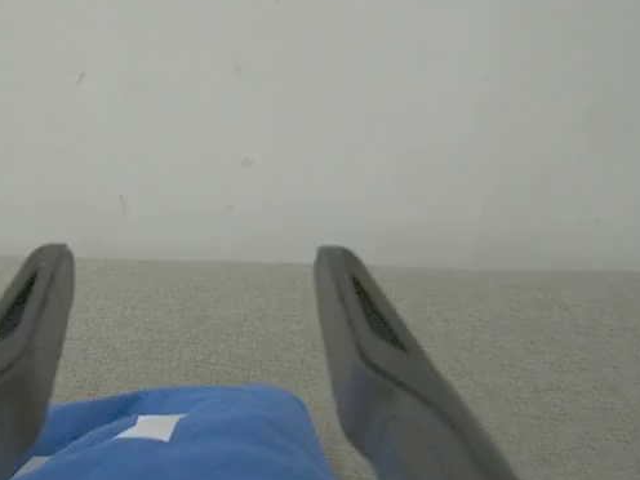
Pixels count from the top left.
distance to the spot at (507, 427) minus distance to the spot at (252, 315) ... -75 mm
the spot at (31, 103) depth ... 563 mm
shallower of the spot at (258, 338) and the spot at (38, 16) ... the spot at (258, 338)
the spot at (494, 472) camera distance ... 73 mm
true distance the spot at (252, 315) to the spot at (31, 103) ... 323 mm
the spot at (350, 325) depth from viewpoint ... 94 mm
